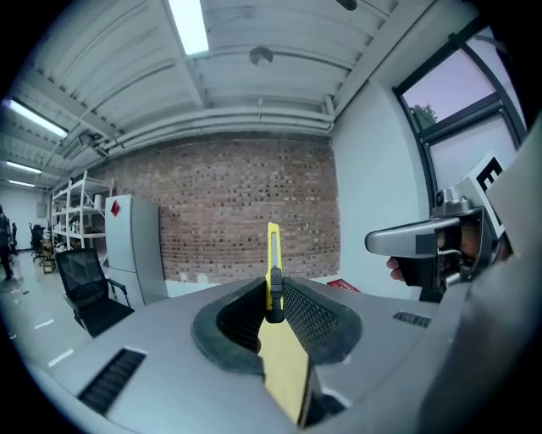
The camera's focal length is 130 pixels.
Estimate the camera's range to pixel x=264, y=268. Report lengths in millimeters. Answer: 1611 millimeters.
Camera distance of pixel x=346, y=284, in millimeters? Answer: 1077 millimeters.
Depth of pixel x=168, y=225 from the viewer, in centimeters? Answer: 146.2 centimeters.
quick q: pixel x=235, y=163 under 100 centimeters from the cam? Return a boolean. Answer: False
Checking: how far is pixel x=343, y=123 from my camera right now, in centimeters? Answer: 141.6 centimeters.
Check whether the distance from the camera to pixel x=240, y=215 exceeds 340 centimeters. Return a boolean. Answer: False
